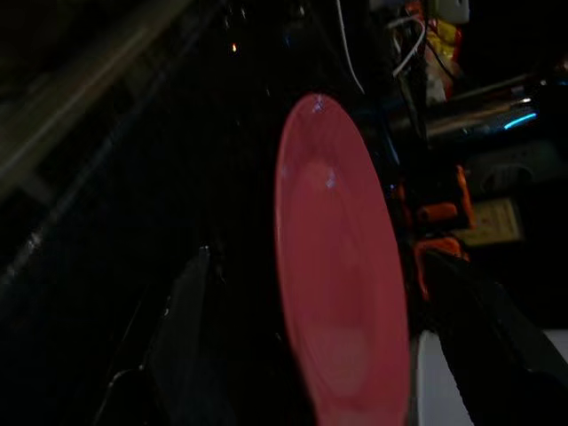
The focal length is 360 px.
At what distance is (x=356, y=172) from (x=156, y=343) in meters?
0.224

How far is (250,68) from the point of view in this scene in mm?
182

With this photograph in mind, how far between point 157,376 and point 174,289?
0.019m

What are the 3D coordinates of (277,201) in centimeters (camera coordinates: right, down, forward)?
(-0.3, -0.3, 15.7)

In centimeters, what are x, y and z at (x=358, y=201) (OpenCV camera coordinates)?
(5.7, -0.5, 27.4)

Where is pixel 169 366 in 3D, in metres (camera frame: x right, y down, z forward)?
(-0.023, 0.032, 0.073)

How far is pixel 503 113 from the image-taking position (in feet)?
1.762

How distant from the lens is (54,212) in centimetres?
8.5

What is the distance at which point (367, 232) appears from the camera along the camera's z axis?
0.281 m

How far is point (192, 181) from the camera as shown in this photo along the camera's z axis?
132 millimetres

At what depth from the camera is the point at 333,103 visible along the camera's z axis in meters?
0.231

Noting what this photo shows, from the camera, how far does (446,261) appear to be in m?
0.097

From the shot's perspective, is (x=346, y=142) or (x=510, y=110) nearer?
(x=346, y=142)

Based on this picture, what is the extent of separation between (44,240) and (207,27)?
0.126 metres

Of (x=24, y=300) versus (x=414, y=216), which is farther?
(x=414, y=216)

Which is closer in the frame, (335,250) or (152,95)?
(152,95)

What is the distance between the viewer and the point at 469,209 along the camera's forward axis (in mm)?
521

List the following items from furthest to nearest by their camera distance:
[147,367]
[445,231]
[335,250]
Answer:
[445,231] → [335,250] → [147,367]

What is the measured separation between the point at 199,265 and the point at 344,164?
18.2cm

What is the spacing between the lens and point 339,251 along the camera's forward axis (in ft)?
0.771

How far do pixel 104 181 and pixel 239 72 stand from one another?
10.2 centimetres

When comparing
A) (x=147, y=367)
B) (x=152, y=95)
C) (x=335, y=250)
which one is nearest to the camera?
(x=147, y=367)

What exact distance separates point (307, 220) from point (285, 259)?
0.175 feet
